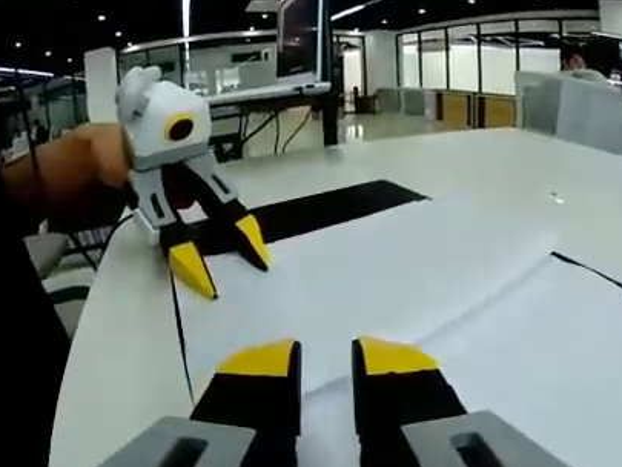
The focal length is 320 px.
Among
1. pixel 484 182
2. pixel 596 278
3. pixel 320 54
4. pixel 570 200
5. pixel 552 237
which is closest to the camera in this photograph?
pixel 596 278

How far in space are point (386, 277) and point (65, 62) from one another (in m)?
6.645

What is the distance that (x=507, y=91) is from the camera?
4.526 m

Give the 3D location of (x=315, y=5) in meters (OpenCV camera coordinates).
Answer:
(0.004, -0.416, 0.488)

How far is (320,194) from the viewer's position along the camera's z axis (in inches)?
17.66

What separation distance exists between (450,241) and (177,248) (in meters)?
0.247

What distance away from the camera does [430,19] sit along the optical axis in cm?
466.5

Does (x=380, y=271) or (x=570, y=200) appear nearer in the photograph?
(x=380, y=271)

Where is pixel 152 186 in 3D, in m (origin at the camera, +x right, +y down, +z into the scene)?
(-0.140, -0.038, 0.259)

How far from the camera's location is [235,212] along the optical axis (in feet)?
0.922

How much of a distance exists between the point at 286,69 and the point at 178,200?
55.1cm

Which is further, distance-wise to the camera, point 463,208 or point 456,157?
point 456,157

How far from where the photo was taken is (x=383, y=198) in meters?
0.417

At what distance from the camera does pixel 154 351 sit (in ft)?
0.621

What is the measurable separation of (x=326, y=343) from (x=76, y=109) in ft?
20.795

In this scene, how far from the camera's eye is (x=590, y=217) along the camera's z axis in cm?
30.2

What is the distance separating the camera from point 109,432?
0.414 feet

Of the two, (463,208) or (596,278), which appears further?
(463,208)

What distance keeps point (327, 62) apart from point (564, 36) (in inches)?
231.95

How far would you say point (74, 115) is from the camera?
14.341ft

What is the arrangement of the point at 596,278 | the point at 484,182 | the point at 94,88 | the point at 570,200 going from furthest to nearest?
the point at 94,88, the point at 484,182, the point at 570,200, the point at 596,278

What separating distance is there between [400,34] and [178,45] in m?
4.108

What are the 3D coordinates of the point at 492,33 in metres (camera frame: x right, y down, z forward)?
(3.218, -3.499, 4.275)
